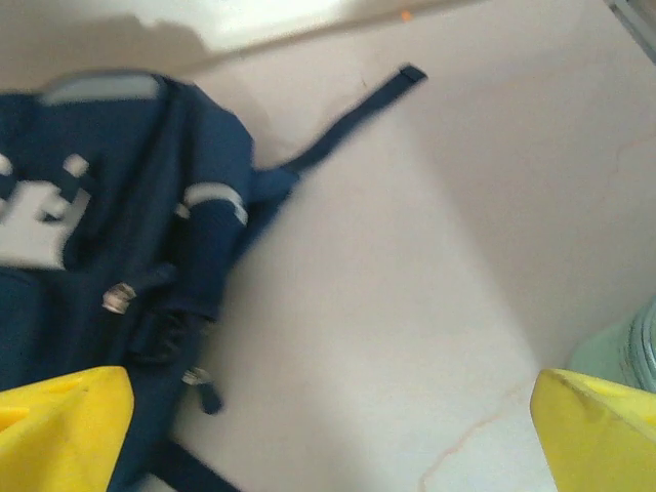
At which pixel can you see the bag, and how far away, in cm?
(113, 236), 26.5 cm

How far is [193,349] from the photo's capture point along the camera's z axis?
25.1cm

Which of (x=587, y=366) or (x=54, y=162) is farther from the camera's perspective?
(x=54, y=162)

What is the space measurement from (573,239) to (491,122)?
0.124 m

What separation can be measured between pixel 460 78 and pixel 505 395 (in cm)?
28.4

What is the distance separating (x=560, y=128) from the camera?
1.090 feet

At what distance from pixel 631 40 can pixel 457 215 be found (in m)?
0.243

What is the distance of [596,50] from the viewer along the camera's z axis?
364 mm

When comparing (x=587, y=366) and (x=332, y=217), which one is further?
(x=332, y=217)

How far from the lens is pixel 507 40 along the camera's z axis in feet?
1.284

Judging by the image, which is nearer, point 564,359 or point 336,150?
point 564,359

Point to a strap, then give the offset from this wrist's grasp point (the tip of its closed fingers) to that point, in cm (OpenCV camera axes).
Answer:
(349,118), offset (2.0, -15.4, 28.5)

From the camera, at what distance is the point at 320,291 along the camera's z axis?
306 millimetres

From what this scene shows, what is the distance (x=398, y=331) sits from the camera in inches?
11.07

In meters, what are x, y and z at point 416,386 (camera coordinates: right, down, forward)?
(0.059, 0.092, 0.262)

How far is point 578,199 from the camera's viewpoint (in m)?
0.300

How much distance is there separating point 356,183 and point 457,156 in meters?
0.088

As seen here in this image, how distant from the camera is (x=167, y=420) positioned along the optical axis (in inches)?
9.65

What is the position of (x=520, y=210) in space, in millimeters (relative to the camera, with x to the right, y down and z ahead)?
(148, -27, 305)
